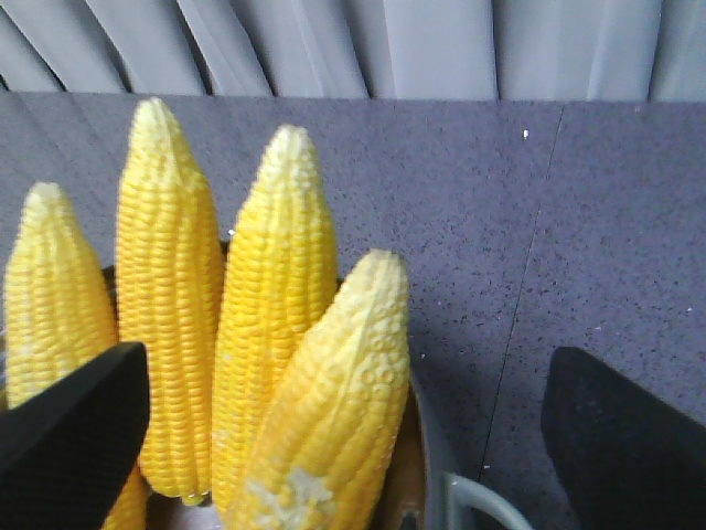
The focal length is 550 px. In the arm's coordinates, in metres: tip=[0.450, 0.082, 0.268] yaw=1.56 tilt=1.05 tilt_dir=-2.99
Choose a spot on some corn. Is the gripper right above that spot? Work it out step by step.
Corn: at (322, 449)
Going straight down, the gripper lands at: (409, 485)
Error right in the image: about -0.024 m
Error up in the image: about 0.006 m
Image right, in the arm's axes = (cos(yaw), sin(yaw)) = (cos(1.56), sin(1.56)) = (0.011, 1.000)
Image up, in the arm's axes = (-sin(yaw), cos(yaw)) = (-1.000, 0.011)
Move = error right * image right + error up * image up = -0.024 * (0.011, 1.000) + 0.006 * (-1.000, 0.011) = (-0.006, -0.024) m
Target = tip + move = (0.450, 0.082) + (-0.006, -0.024) = (0.444, 0.058) m
Length of the move = sqrt((-0.006)^2 + (-0.024)^2) = 0.025 m
Lined up (within 0.02 m)? 0.025 >= 0.02, so no
